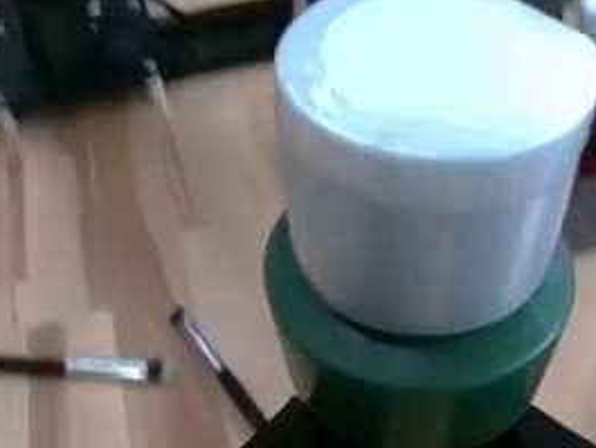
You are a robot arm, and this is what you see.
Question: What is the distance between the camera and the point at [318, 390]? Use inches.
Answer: 2.9

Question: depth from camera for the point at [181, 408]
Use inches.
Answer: 13.4

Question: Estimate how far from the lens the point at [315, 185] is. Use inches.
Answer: 2.3

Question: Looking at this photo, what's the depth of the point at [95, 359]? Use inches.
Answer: 14.4

